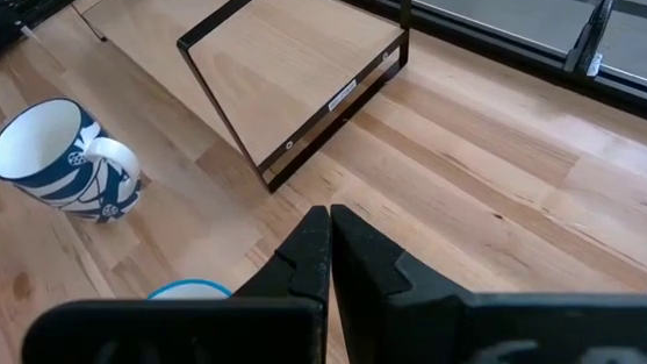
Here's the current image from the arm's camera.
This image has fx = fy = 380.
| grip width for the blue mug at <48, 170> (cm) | 8 |
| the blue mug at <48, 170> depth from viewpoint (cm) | 29 |
